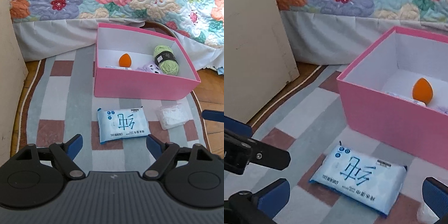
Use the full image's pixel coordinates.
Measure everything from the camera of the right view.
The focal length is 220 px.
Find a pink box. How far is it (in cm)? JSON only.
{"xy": [430, 133], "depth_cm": 27.5}
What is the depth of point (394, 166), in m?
0.31
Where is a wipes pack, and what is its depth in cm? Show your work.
Position in the image: (359, 181)
Endpoints: (324, 158), (399, 193)
Size in the image = √((399 - 324)² + (193 - 158)²) = 83 px
Actual size ≈ 12.0 cm
Distance = focal length · actual size / size in the image = 220 · 12.0 / 83 = 31.8 cm
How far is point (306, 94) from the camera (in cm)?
47.5
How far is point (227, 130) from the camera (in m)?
0.13
